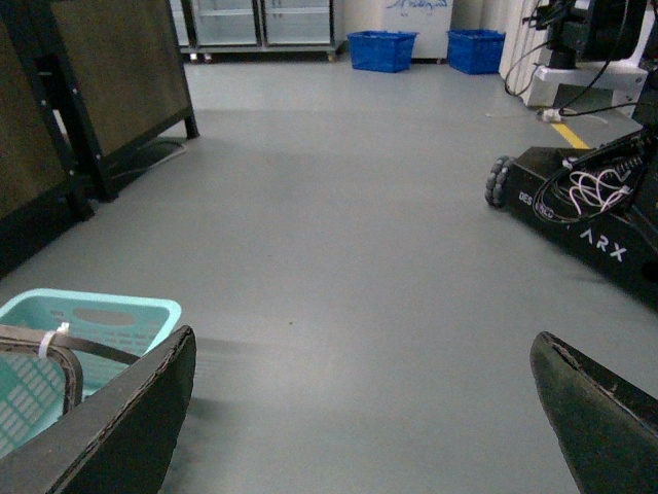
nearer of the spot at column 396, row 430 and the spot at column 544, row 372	The spot at column 544, row 372.
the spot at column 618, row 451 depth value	74 millimeters.
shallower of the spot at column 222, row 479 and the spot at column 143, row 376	The spot at column 143, row 376.
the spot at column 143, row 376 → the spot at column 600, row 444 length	88 millimeters.
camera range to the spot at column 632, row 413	70 millimeters.
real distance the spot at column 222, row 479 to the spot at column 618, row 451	621 millimeters.
